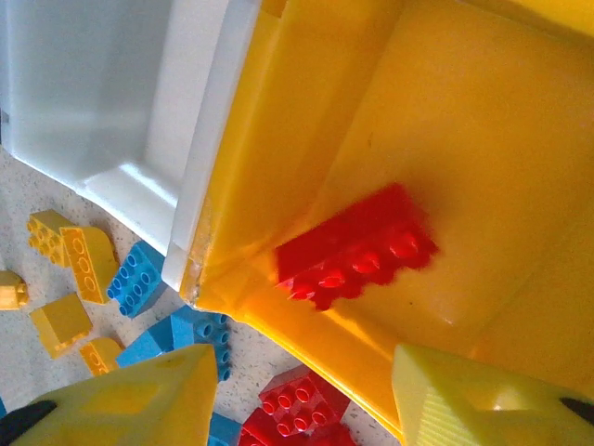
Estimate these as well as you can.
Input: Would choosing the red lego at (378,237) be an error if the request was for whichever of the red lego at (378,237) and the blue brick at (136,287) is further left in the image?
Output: yes
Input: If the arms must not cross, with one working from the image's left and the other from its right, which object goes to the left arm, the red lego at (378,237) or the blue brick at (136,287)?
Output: the blue brick
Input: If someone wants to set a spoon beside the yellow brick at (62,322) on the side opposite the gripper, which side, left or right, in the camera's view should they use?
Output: left
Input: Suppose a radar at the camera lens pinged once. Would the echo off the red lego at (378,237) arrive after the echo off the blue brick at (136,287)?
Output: no
